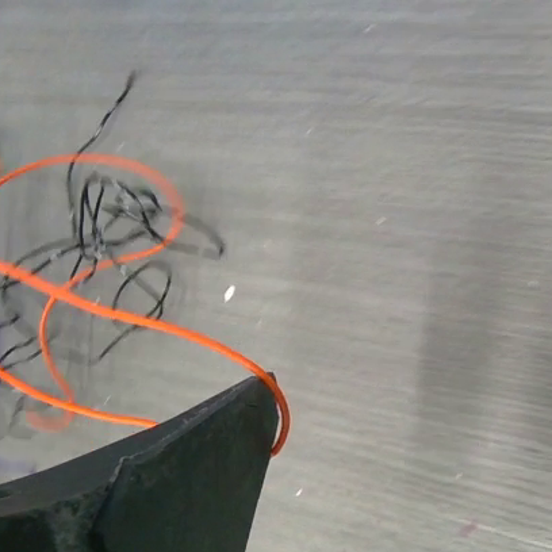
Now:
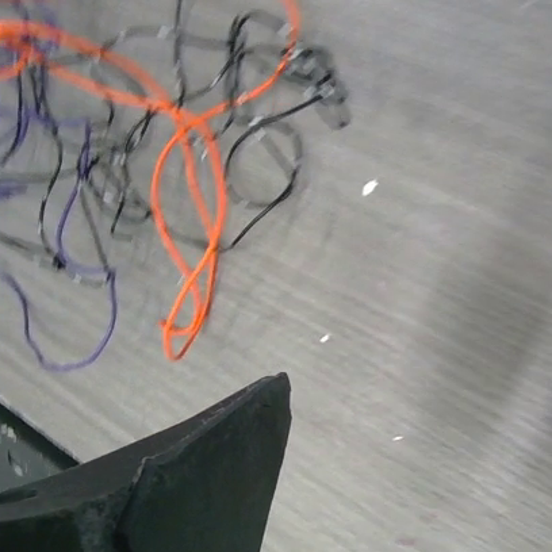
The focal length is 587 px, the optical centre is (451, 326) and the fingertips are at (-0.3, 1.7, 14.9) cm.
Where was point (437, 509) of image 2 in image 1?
[345, 545]
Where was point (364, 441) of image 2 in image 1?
[272, 505]
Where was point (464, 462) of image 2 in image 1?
[356, 495]
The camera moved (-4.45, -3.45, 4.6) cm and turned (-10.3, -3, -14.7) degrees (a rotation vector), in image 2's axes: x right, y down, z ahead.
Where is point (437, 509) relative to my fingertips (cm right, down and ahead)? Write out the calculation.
In image 1: (345, 545)
Lens distortion: small
Without the rotation = (345, 545) rotated by (10.3, 3, 14.7) degrees = (344, 403)
Shift in y = 403 - 509 = -106 px
Pixels from centre = 403 - 326 = 77 px
Depth = (focal length * move down - pixels from centre * move ahead) / shift = (587 * (-3.45) - 77 * 4.6) / (-106) = (-2025.15 - 354.2) / (-106) = -2379.35 / (-106) = 22.4 cm
Right of the camera = (x - centre x) * depth / focal length = (437 - 451) * 22.4 / 587 = -0.5 cm
Down from the camera = (y - centre y) * depth / focal length = (509 - 326) * 22.4 / 587 = 7.0 cm
From the fingertips = (right, down, depth) - fingertips = (-0.5, 7.0, 22.4) - (-0.3, 1.7, 14.9) = (-0.2, 5.3, 7.5) cm
Between the fingers? no
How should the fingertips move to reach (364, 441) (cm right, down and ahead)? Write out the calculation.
In image 1: (272, 505)
Lens distortion: small
Without the rotation = (272, 505) rotated by (10.3, 3, 14.7) degrees = (285, 349)
Shift in y = 349 - 441 = -92 px
Pixels from centre = 349 - 326 = 23 px
Depth = (focal length * move down - pixels from centre * move ahead) / shift = (587 * (-3.45) - 23 * 4.6) / (-92) = (-2025.15 - 105.8) / (-92) = -2130.95 / (-92) = 23.2 cm
Right of the camera = (x - centre x) * depth / focal length = (364 - 451) * 23.2 / 587 = -3.4 cm
Down from the camera = (y - centre y) * depth / focal length = (441 - 326) * 23.2 / 587 = 4.5 cm
From the fingertips = (right, down, depth) - fingertips = (-3.4, 4.5, 23.2) - (-0.3, 1.7, 14.9) = (-3.1, 2.8, 8.3) cm
Between the fingers? no
